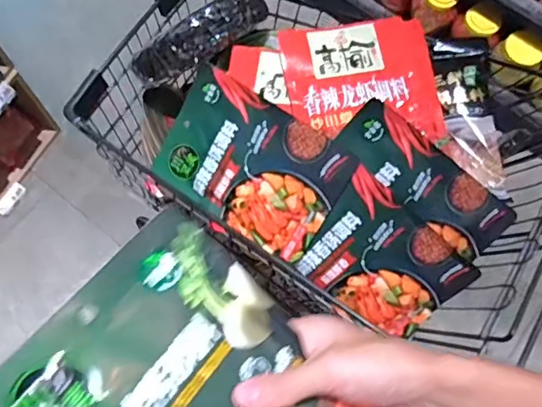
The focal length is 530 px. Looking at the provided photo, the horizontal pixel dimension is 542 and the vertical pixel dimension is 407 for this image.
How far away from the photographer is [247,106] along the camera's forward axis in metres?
0.649

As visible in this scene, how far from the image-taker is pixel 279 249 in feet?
2.153

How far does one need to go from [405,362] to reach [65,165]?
125.6cm

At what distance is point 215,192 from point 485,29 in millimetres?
934

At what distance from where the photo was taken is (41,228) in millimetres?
1405

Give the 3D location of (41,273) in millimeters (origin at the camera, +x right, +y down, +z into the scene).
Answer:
(-595, 182, 1369)

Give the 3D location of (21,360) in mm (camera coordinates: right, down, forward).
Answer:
(-152, 95, 321)

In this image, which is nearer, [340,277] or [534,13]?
[340,277]

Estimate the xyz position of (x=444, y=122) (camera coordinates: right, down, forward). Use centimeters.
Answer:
(22.1, -10.2, 67.3)

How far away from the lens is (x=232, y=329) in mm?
362

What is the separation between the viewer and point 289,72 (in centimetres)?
67.9

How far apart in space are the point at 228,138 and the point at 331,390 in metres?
0.394

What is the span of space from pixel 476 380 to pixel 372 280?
12.44 inches

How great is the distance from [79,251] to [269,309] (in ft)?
3.790

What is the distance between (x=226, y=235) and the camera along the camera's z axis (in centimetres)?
67.6

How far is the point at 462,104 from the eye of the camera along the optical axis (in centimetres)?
67.4

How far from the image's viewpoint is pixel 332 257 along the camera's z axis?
25.62 inches

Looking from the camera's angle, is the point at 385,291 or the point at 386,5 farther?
the point at 386,5

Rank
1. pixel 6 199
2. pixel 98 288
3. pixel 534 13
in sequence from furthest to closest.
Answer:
pixel 6 199 > pixel 534 13 > pixel 98 288

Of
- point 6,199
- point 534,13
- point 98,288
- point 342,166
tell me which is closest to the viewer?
point 98,288

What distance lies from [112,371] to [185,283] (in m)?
0.072

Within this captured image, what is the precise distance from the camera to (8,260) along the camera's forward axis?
137.9cm

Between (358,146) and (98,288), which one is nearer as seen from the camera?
(98,288)
